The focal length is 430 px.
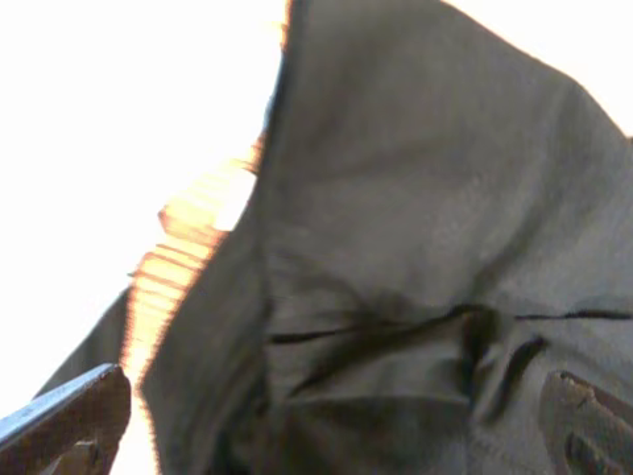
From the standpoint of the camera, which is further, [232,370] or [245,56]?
[232,370]

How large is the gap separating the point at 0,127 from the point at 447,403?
0.217 m

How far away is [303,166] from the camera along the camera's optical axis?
7.11 inches

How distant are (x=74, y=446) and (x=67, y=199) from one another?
123 mm

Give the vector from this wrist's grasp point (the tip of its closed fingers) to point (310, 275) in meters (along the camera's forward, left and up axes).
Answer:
(0.091, 0.006, 0.018)

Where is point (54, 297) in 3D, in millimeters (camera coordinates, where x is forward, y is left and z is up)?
(183, 109, -25)

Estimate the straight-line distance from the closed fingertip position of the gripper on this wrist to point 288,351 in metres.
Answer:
0.098

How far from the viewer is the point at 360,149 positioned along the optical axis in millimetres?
178

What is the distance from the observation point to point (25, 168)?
17.5 cm

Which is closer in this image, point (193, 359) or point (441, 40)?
point (441, 40)

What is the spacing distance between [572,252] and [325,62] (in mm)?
131

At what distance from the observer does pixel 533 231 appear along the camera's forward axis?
17.6cm

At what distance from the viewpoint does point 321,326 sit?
188 mm

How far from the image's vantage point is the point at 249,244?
186 mm

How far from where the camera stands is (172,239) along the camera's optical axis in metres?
0.187

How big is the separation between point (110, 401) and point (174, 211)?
0.350 ft

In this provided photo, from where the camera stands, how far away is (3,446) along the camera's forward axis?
2.47 inches

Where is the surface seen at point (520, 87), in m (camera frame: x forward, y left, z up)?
(0.170, -0.083, 0.061)

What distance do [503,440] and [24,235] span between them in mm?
221

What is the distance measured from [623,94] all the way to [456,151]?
7.1 cm

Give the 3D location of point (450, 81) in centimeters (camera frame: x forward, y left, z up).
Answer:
(17.2, -5.5, 6.4)

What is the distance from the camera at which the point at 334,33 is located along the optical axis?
173mm

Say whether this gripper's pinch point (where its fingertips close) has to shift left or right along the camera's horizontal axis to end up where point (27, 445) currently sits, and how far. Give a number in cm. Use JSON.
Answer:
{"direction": "left", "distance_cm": 4.8}

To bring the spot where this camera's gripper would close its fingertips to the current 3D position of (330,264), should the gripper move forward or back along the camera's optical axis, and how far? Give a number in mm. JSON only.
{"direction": "forward", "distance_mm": 89}
